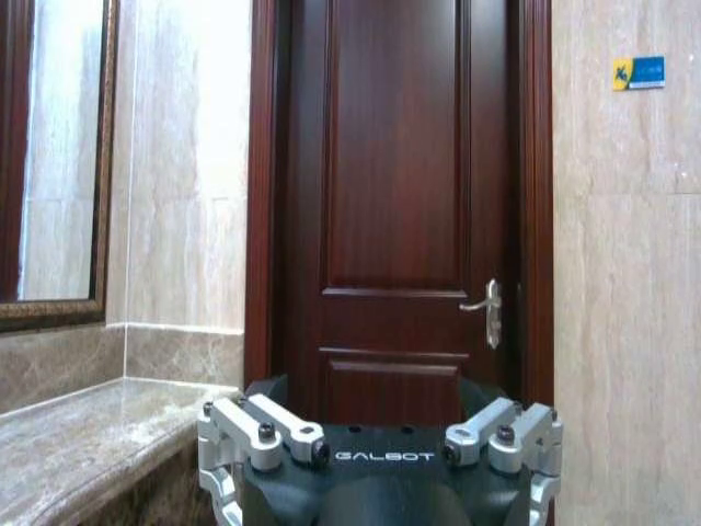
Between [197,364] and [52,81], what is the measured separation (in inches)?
28.77

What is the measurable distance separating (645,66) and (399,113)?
2.066ft

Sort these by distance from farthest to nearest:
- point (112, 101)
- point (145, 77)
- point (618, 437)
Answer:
point (145, 77) > point (112, 101) > point (618, 437)

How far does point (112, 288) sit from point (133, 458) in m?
0.59

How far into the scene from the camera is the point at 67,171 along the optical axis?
1.00 meters

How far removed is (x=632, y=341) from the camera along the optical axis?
87.7cm

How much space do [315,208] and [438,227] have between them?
37.0 cm

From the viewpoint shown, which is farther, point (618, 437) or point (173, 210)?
point (173, 210)

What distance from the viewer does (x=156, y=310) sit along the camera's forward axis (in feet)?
3.55

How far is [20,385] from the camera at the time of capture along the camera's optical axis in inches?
29.69

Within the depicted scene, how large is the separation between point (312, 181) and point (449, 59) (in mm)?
493

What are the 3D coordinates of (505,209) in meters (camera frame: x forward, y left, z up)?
(1.021, -0.433, 0.124)

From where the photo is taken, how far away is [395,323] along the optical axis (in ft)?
3.43

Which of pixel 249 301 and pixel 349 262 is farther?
pixel 349 262

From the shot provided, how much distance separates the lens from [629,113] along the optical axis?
0.90 metres

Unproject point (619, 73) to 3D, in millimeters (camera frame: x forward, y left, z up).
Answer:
(901, -676, 371)

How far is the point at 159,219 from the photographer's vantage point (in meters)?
1.09

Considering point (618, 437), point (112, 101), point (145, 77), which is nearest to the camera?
point (618, 437)

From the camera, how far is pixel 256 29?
1029 mm

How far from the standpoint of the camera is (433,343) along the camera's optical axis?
1.03m

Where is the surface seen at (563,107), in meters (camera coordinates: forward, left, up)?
(0.917, -0.542, 0.311)

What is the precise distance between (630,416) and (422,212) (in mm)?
653

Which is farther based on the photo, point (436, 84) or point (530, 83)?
point (436, 84)
